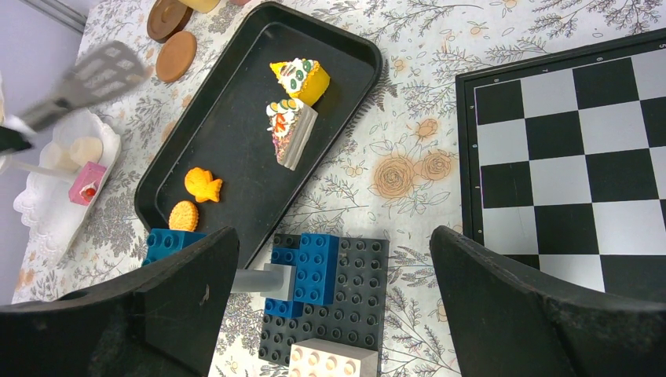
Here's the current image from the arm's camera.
Operator: Which direction, right or left, do you sweep the round orange cookie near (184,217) to get it closer to the gripper, as the camera sees it?
Robot: right
Operator: Should someone push the orange fish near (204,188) leftward, as the camera sees it, to bring it within the gripper's reach?
Robot: no
Operator: For someone standing in front of the camera and facing it, is the round orange cookie to their left or right?
Robot: right
Operator: Drag the black tray near (218,141) horizontally toward the nearest side edge of the frame. Which of its sides is at the front, left or right?
Robot: left
